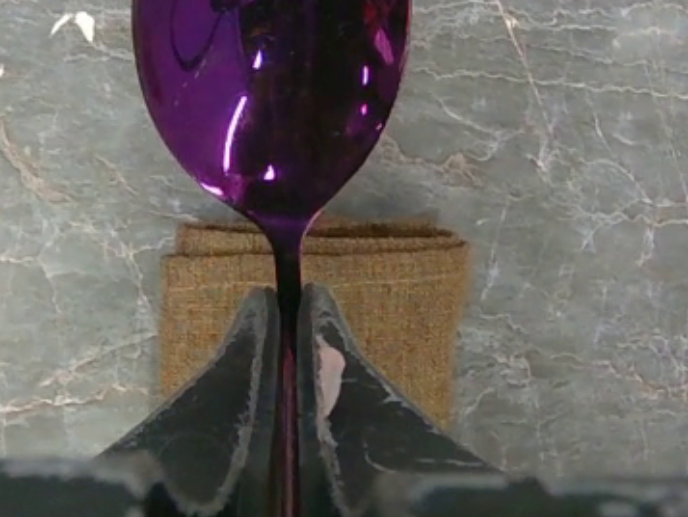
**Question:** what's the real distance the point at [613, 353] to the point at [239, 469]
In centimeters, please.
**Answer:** Roughly 22.3 cm.

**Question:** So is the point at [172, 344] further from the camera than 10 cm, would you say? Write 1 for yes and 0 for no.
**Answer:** 1

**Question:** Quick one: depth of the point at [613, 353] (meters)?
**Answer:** Looks like 0.276 m.

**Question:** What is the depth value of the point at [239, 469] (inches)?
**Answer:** Around 3.0 in.

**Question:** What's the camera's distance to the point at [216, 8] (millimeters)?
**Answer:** 121 mm.

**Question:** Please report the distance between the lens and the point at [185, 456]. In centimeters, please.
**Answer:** 7.9 cm or so.

